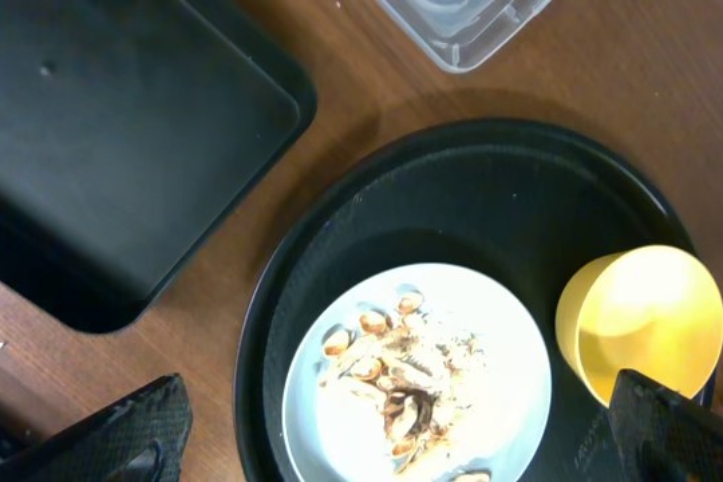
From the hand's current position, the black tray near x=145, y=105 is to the left.
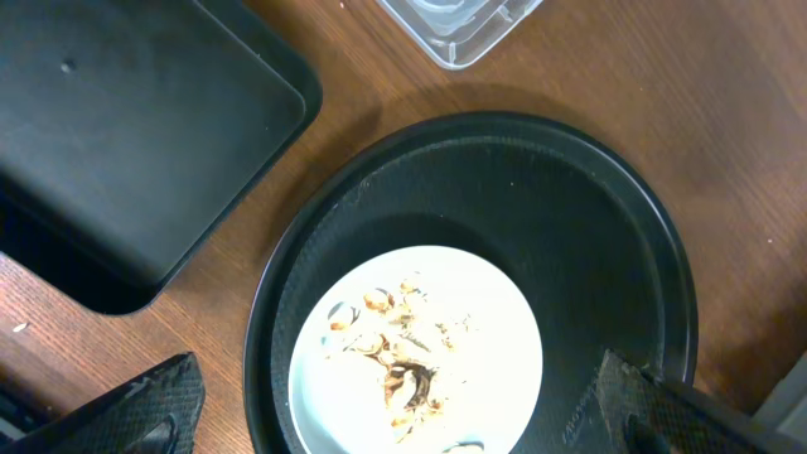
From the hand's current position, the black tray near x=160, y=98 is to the left.
